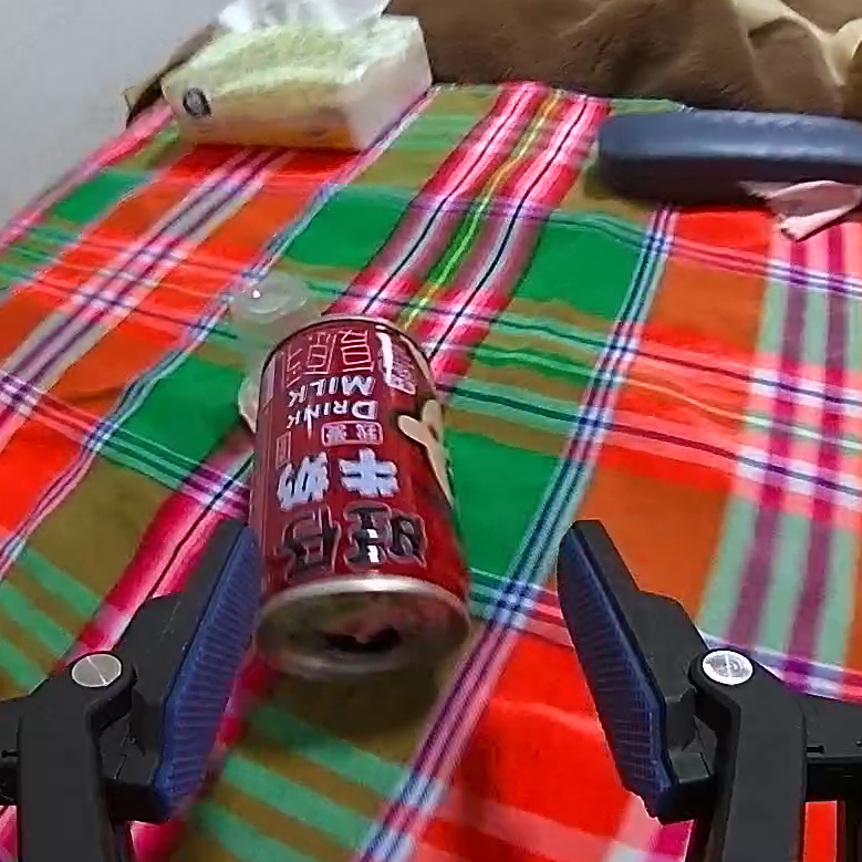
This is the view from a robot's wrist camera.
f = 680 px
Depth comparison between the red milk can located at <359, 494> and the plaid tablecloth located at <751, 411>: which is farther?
the plaid tablecloth

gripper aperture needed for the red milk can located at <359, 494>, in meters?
0.045 m

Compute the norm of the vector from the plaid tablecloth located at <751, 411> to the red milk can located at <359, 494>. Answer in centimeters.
13.1 cm

